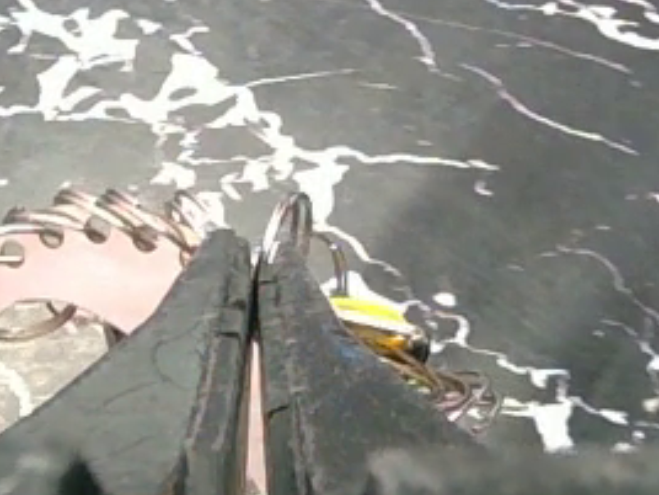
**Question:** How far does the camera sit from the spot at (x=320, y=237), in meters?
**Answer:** Its depth is about 0.273 meters.

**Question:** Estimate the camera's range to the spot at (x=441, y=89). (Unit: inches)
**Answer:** Roughly 11.9 inches from the viewpoint.

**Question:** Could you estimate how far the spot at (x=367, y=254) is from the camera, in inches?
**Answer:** Approximately 10.7 inches.

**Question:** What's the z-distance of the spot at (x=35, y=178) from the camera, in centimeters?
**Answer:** Close to 28.0 centimeters.

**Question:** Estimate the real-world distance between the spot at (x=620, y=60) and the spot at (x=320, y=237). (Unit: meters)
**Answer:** They're about 0.108 meters apart.

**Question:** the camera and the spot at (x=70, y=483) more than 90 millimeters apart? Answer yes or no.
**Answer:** No

